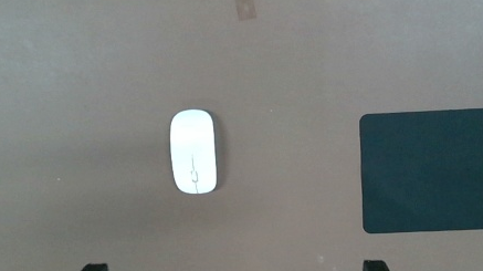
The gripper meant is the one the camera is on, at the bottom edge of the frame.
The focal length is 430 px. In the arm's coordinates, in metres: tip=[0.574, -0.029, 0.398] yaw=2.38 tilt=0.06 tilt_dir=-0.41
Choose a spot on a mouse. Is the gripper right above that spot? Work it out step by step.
Mouse: pixel (193, 166)
Where the gripper would land: (274, 121)
Offset right in the image ~ -0.107 m
Offset up in the image ~ -0.056 m
Image right, in the arm's axes = (cos(yaw), sin(yaw)) = (cos(2.38), sin(2.38)) = (-0.724, 0.690)
Image up, in the arm's axes = (-sin(yaw), cos(yaw)) = (-0.690, -0.724)
Move = offset right * image right + offset up * image up = -0.107 * (-0.724, 0.690) + (-0.056) * (-0.690, -0.724) = (0.116, -0.033) m
New position = tip + move = (0.574, -0.029) + (0.116, -0.033) = (0.690, -0.062) m
Length of the move = sqrt(0.116**2 + (-0.033)**2) = 0.121 m
Lined up (within 0.02 m)? 0.121 >= 0.02, so no
